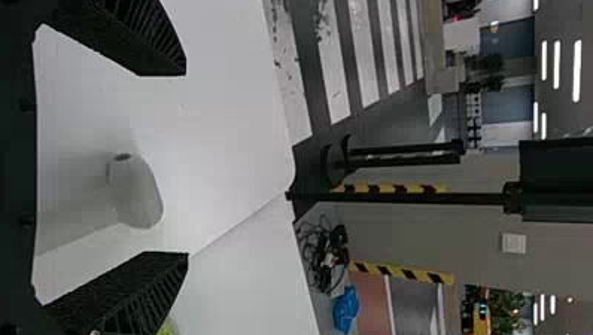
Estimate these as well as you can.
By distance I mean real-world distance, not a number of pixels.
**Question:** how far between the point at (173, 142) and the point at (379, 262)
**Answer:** ~233.6 centimeters

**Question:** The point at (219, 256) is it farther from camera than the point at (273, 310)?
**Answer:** No

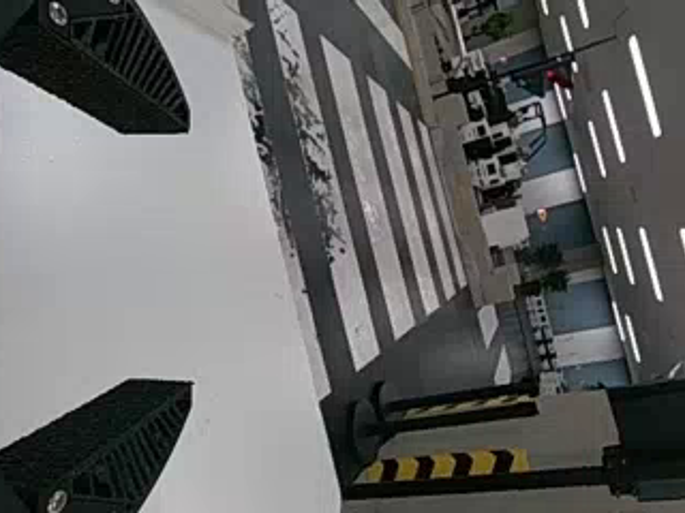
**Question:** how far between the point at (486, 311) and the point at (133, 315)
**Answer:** ~748.1 centimeters

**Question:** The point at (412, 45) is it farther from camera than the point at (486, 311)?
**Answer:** No

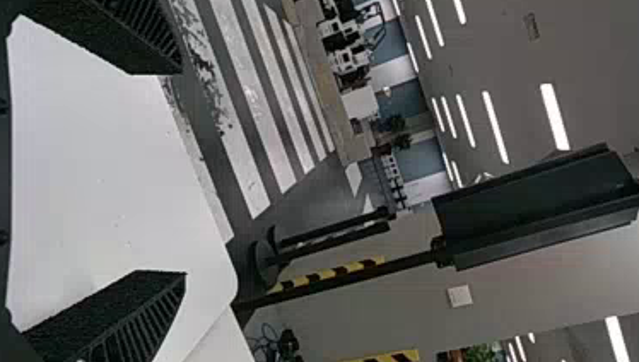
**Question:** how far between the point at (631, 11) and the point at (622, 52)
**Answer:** ~28.4 centimeters

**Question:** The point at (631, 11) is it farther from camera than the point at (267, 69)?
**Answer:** No

